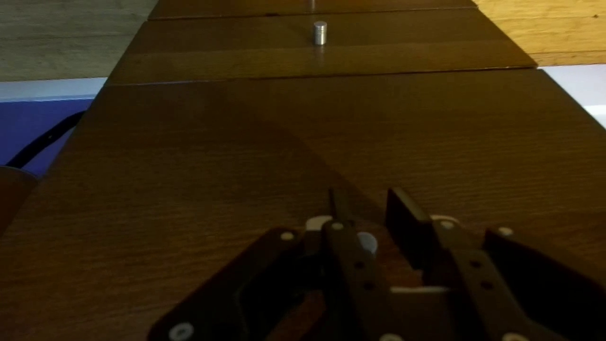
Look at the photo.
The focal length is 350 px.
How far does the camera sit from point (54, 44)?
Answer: 100.6 cm.
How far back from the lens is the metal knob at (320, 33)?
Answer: 31.1 cm.
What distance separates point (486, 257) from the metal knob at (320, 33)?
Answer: 26.2 cm.
